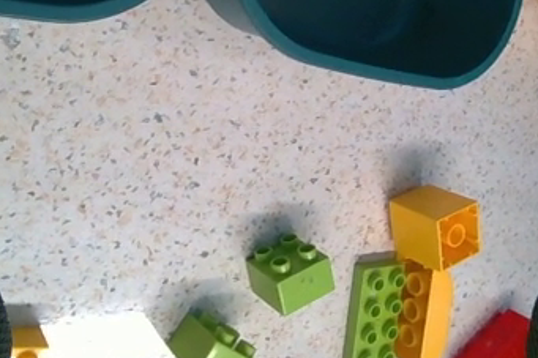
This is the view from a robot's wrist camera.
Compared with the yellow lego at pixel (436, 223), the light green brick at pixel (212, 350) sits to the left in the photo.
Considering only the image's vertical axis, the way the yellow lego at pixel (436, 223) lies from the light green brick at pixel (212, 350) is up.
